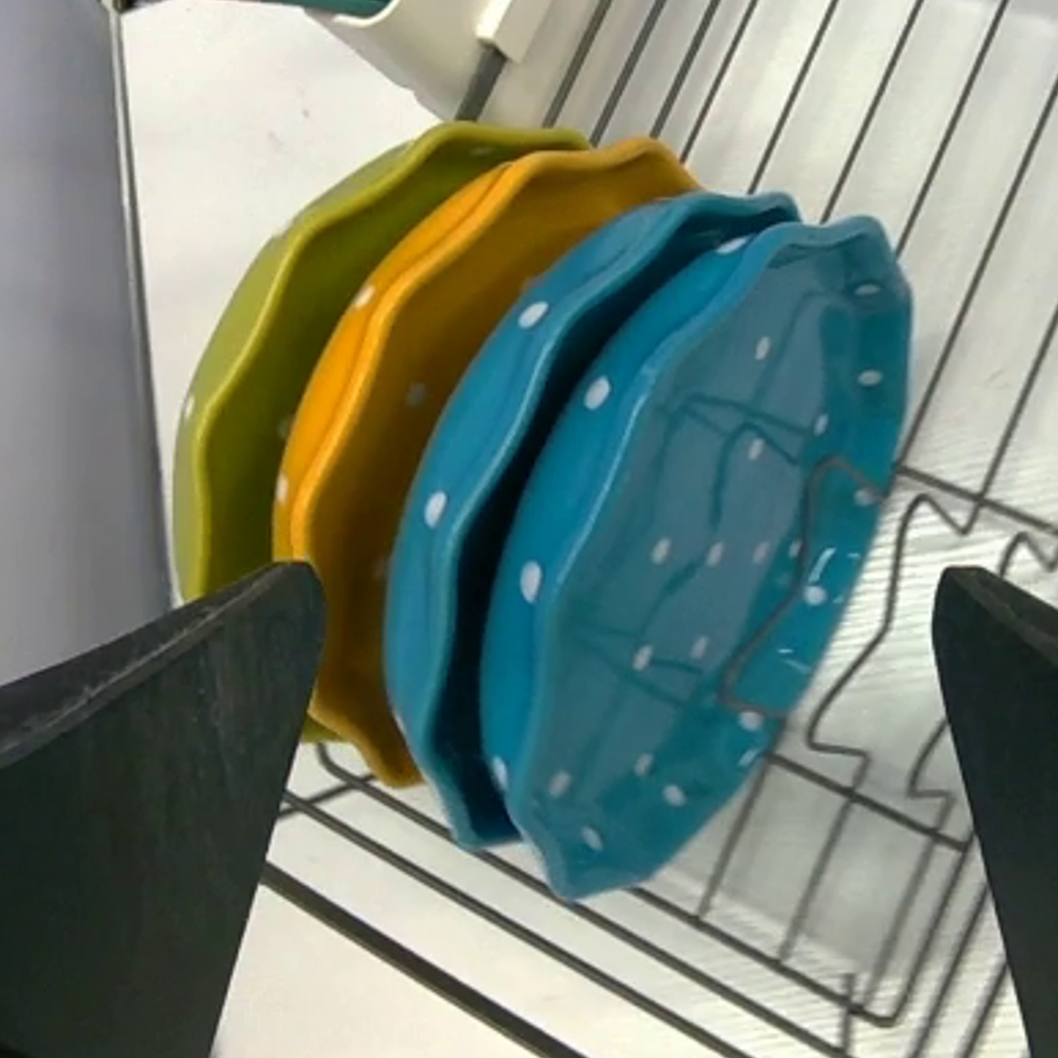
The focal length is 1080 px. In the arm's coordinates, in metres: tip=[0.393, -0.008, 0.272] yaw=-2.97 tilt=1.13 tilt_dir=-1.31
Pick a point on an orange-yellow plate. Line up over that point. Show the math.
Orange-yellow plate: at (412, 330)
Going straight down, the gripper lands at: (766, 667)
Offset right in the picture ≈ -0.067 m
Offset up in the picture ≈ 0.068 m
Picture right, in the arm's axes = (cos(yaw), sin(yaw)) = (cos(-2.97), sin(-2.97)) = (-0.985, -0.171)
Picture up, in the arm's axes = (-sin(yaw), cos(yaw)) = (0.171, -0.985)
Move = offset right × picture right + offset up × picture up = -0.067 × (-0.985, -0.171) + 0.068 × (0.171, -0.985) = (0.078, -0.056) m
Target = tip + move = (0.393, -0.008) + (0.078, -0.056) = (0.471, -0.064) m
Distance to move = √(0.078² + (-0.056)²) = 0.096 m
Lined up before the move (within 0.02 m)? 0.096 ≥ 0.02, so no
